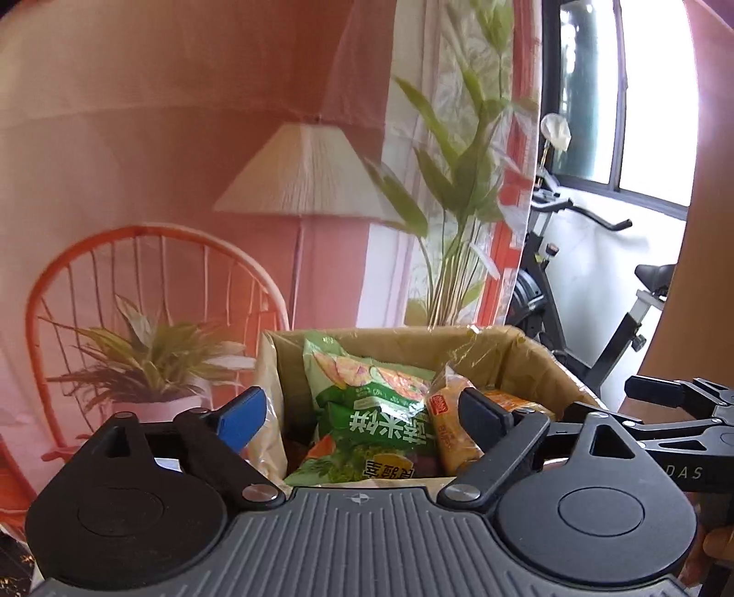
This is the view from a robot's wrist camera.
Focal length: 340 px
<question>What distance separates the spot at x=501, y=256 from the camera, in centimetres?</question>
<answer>Around 65.2 centimetres</answer>
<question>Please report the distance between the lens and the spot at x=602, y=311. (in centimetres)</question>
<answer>Around 115.6 centimetres</answer>
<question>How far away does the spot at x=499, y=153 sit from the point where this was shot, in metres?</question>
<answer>Around 0.542 metres</answer>
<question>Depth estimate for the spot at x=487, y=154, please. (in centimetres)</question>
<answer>Around 53.0 centimetres</answer>
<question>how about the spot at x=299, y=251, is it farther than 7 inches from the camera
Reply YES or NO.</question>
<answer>YES</answer>
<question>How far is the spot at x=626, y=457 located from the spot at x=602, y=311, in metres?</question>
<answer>Around 1.433 metres</answer>
